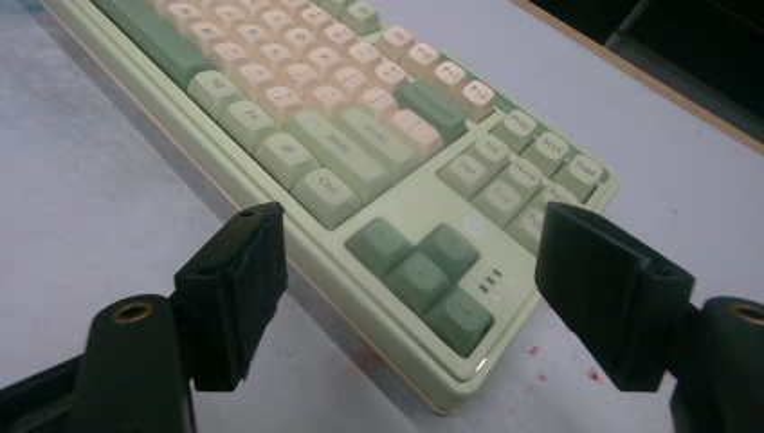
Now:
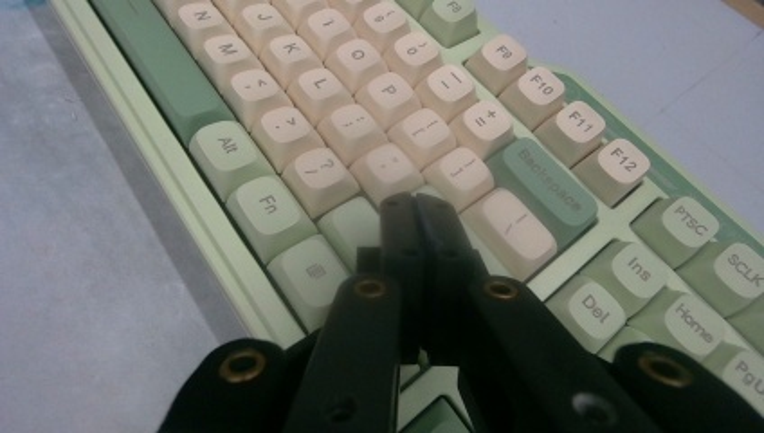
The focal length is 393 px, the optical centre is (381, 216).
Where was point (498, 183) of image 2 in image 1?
[401, 105]
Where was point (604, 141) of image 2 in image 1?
[466, 83]
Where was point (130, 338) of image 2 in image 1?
[151, 216]
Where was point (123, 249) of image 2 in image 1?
[137, 165]
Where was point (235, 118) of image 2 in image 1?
[218, 70]
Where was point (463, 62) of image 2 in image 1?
[373, 44]
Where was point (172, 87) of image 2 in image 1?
[171, 51]
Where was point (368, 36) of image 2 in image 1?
[306, 26]
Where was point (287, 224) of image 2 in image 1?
[265, 125]
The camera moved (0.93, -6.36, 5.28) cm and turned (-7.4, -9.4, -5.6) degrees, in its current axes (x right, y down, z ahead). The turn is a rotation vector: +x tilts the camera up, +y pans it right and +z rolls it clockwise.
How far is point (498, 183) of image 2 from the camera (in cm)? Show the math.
Same point in image 1: (401, 105)
Lens distortion: small
With the camera's turn undone = (401, 105) rotated by (7.4, 9.4, 5.6) degrees = (484, 50)
Disparity in y = 50 - 183 = -133 px
Pixels from centre = 50 - 216 = -166 px
Depth = (focal length × move down - pixels from centre × move ahead) / disparity = (393 × (-6.36) - (-166) × 5.28) / (-133) = (-2499.48 - (-876.48)) / (-133) = -1623 / (-133) = 12.2 cm
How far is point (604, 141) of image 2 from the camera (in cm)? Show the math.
Same point in image 1: (466, 83)
Lens distortion: small
With the camera's turn undone = (466, 83) rotated by (7.4, 9.4, 5.6) degrees = (561, 28)
Disparity in y = 28 - 141 = -113 px
Pixels from centre = 28 - 216 = -188 px
Depth = (focal length × move down - pixels from centre × move ahead) / disparity = (393 × (-6.36) - (-188) × 5.28) / (-113) = (-2499.48 - (-992.64)) / (-113) = -1506.84 / (-113) = 13.3 cm
